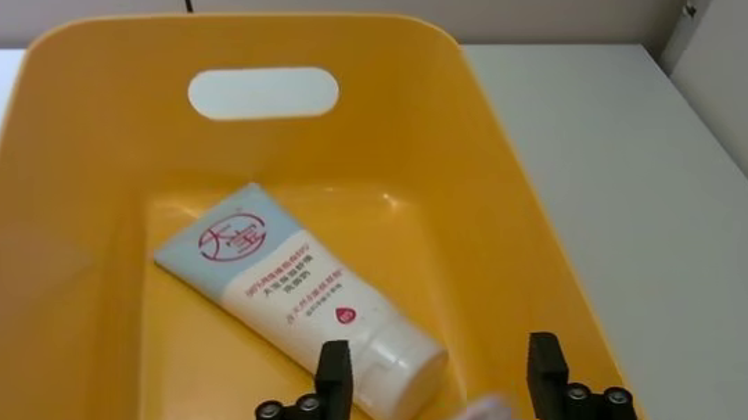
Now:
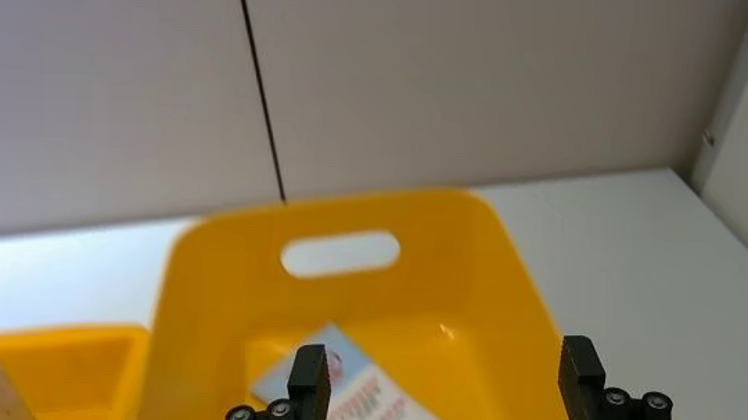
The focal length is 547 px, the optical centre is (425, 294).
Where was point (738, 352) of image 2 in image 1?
[700, 241]
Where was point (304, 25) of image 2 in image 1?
out of view
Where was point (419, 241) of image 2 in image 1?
[362, 84]
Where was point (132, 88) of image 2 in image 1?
out of view
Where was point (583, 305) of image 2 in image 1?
[543, 182]
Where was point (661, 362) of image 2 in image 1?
[622, 246]
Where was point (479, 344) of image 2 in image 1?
[428, 216]
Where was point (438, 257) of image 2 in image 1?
[385, 107]
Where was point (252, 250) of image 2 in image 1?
[148, 74]
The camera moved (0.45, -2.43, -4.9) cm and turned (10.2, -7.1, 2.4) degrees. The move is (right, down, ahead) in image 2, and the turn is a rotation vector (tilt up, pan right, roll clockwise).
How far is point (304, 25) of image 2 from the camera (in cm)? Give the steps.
Match in image 1: out of view, so can't triangulate
Depth: about 41.1 cm
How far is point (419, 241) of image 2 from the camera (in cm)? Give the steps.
Match in image 1: (362, 84)
Lens distortion: small
Corrected for the turn = (362, 84) rotated by (-10.2, 7.1, -2.4) degrees = (425, 192)
Shift in y = 192 - 241 = -49 px
Pixels from centre = 192 - 294 = -102 px
Depth = (focal length * move down - pixels from centre * move ahead) / shift = (547 * (-2.43) - (-102) * (-4.9)) / (-49) = (-1329.21 - 499.8) / (-49) = -1829.01 / (-49) = 37.3 cm
